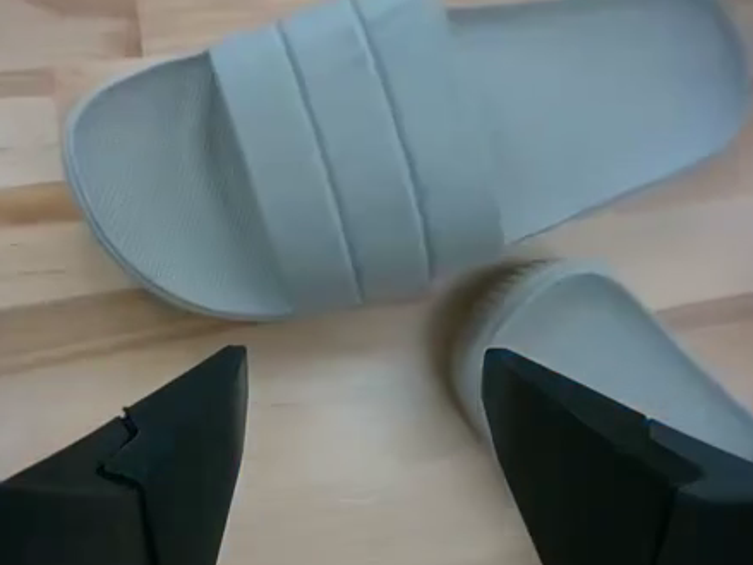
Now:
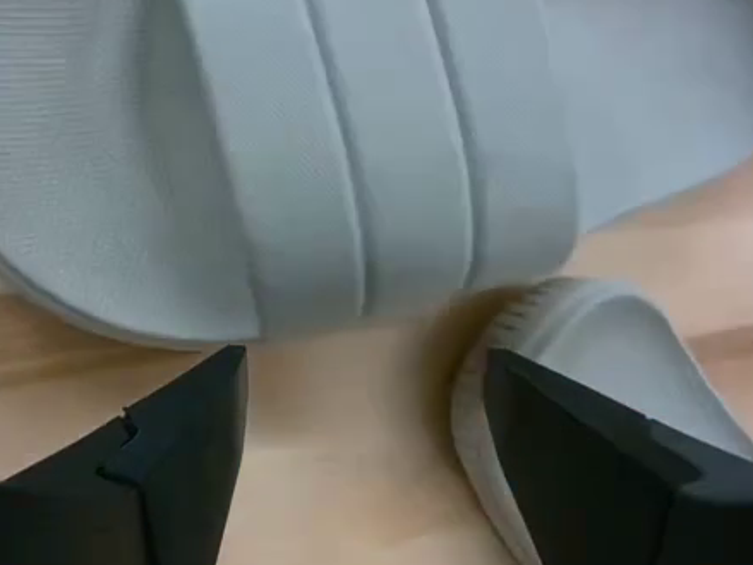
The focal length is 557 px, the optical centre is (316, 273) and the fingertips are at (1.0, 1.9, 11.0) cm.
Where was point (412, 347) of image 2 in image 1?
[424, 313]
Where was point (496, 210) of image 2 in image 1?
[437, 228]
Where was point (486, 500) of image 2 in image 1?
[484, 437]
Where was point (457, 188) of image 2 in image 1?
[408, 211]
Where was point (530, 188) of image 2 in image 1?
[459, 207]
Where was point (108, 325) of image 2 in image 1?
[198, 306]
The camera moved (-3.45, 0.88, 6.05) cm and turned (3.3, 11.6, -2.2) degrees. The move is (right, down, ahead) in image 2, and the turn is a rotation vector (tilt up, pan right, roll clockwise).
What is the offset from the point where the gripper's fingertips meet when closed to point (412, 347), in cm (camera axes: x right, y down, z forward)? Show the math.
Same point in image 1: (424, 313)
Lens distortion: small
With the camera's turn undone = (424, 313) rotated by (-3.3, -11.6, 2.2) degrees = (308, 346)
Disparity in x = 308 − 412 = -104 px
Pixels from centre = 308 − 316 = -8 px
Depth = (focal length × move right − pixels from centre × move ahead) ÷ disparity = (557 × (-3.45) − (-8) × 6.05) ÷ (-104) = (-1921.65 − (-48.4)) ÷ (-104) = -1873.25 ÷ (-104) = 18.0 cm
Right of the camera = (x − centre x) × depth ÷ focal length = (412 − 316) × 18.0 ÷ 557 = 3.1 cm
Down from the camera = (y − centre y) × depth ÷ focal length = (347 − 273) × 18.0 ÷ 557 = 2.4 cm
Offset = (right, down, depth) − fingertips = (3.1, 2.4, 18.0) − (1.0, 1.9, 11.0) = (2.1, 0.5, 7.0) cm
If I closed now, would that point be between the fingertips? no
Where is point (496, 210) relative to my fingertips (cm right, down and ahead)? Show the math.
Same point in image 1: (437, 228)
Lens distortion: small
With the camera's turn undone = (437, 228) rotated by (-3.3, -11.6, 2.2) degrees = (323, 263)
Disparity in x = 323 − 496 = -173 px
Pixels from centre = 323 − 316 = 7 px
Depth = (focal length × move right − pixels from centre × move ahead) ÷ disparity = (557 × (-3.45) − 7 × 6.05) ÷ (-173) = (-1921.65 − 42.35) ÷ (-173) = -1964 ÷ (-173) = 11.4 cm
Right of the camera = (x − centre x) × depth ÷ focal length = (496 − 316) × 11.4 ÷ 557 = 3.7 cm
Down from the camera = (y − centre y) × depth ÷ focal length = (210 − 273) × 11.4 ÷ 557 = -1.3 cm
Offset = (right, down, depth) − fingertips = (3.7, -1.3, 11.4) − (1.0, 1.9, 11.0) = (2.7, -3.2, 0.4) cm
If I closed now, would that point be between the fingertips? no
